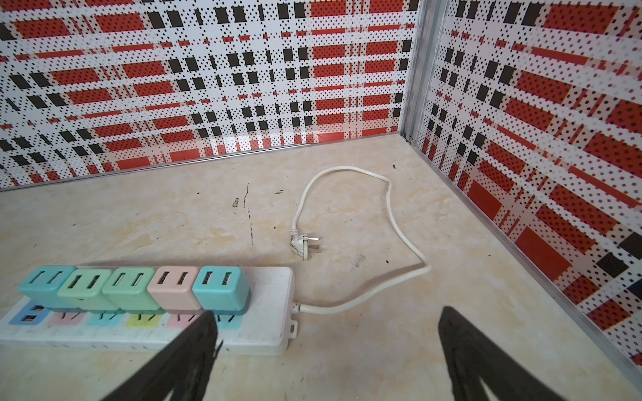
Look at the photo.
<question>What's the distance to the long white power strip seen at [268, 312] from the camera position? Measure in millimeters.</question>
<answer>around 226mm</answer>
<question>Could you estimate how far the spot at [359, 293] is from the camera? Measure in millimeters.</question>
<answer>around 268mm</answer>
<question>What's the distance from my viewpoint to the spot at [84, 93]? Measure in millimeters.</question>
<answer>around 429mm</answer>
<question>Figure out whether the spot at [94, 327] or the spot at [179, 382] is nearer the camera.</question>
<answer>the spot at [179, 382]</answer>
